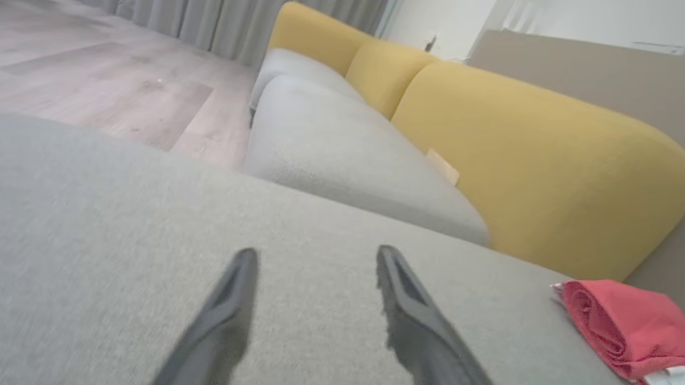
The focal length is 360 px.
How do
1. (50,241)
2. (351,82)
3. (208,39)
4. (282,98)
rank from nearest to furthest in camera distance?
(50,241)
(282,98)
(351,82)
(208,39)

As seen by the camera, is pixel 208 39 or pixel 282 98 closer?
pixel 282 98

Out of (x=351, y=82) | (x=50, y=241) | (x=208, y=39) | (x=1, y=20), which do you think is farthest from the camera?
(x=208, y=39)

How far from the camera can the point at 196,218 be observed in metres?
0.32

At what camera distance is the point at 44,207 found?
0.26 m

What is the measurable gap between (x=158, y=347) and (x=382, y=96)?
1846 millimetres

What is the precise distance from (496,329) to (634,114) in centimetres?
99.9

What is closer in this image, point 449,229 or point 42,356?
point 42,356

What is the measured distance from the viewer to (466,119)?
1225 mm

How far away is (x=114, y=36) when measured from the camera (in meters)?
2.48

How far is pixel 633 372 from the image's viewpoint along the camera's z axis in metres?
0.37

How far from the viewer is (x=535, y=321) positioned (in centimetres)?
41.2

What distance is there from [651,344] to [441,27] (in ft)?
7.55

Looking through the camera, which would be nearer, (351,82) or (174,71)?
(174,71)

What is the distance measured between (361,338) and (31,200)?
281 millimetres

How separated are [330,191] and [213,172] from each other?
0.30 metres

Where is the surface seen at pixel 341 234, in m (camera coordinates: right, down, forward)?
(-0.002, 0.048, 0.409)

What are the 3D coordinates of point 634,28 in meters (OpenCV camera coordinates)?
(1.104, -0.623, 1.443)

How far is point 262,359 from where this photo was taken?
21.9 cm

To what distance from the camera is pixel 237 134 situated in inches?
68.05

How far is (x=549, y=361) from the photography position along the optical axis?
353mm

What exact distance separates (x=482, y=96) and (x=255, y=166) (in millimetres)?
793

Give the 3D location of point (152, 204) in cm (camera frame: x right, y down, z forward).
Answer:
(-17.4, 1.0, 31.4)
